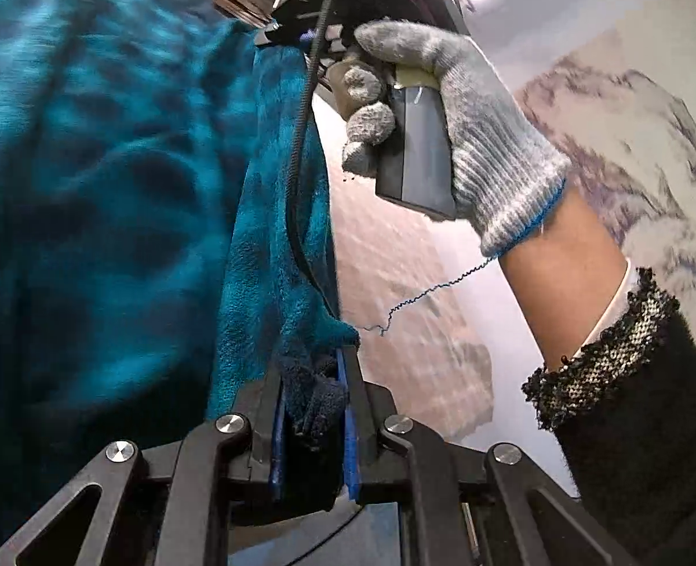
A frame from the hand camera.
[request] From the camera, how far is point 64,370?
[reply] Approx. 8.6 centimeters.
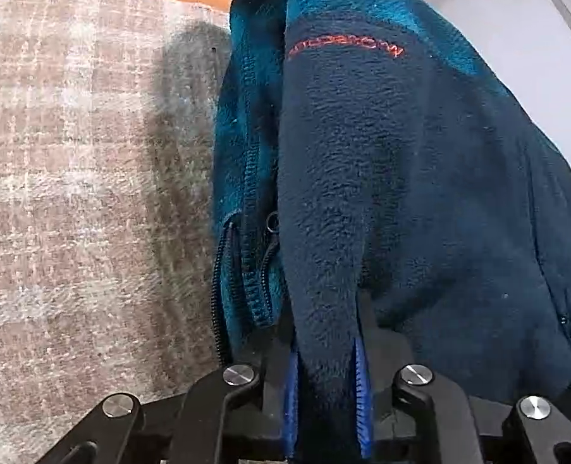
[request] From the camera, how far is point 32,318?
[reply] Approx. 10.6 centimeters.
